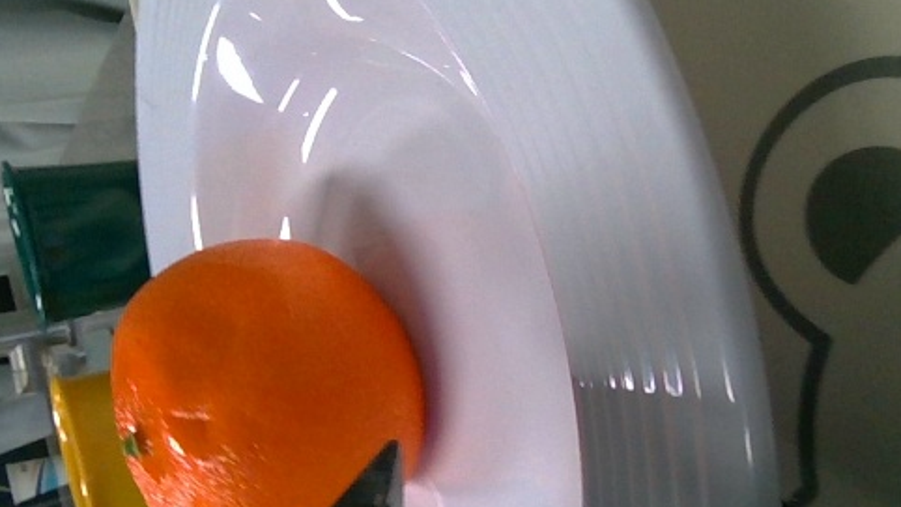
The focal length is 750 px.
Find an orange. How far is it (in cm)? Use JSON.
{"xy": [266, 373], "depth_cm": 14.6}
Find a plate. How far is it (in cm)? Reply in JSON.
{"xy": [406, 68], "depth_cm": 14.2}
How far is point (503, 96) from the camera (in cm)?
8.9
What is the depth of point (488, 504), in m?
0.156
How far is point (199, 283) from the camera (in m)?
0.156
